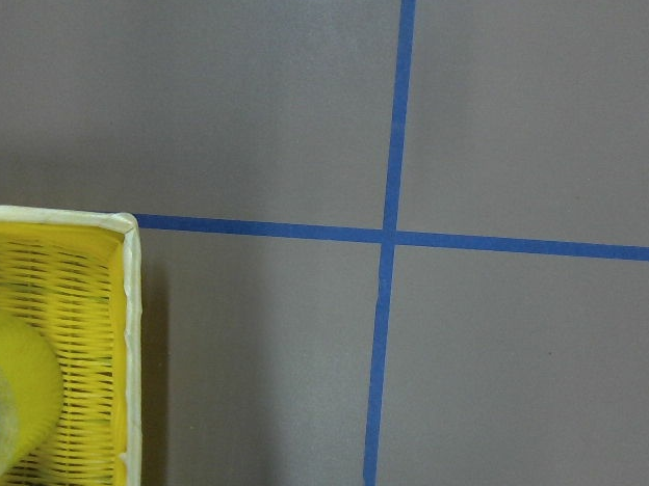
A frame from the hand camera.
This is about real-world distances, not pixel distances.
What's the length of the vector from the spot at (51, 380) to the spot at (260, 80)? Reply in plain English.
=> From the spot at (51, 380) to the spot at (260, 80) it is 10.0 inches.
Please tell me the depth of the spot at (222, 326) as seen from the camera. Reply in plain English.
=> The image puts the spot at (222, 326) at a depth of 13.6 inches.
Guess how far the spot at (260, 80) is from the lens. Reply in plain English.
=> The distance between the lens and the spot at (260, 80) is 13.2 inches.
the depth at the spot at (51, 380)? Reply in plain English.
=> In camera coordinates, the spot at (51, 380) has a depth of 13.0 inches.
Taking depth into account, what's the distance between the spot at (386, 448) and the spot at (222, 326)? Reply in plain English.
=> The distance from the spot at (386, 448) to the spot at (222, 326) is 6.0 inches.
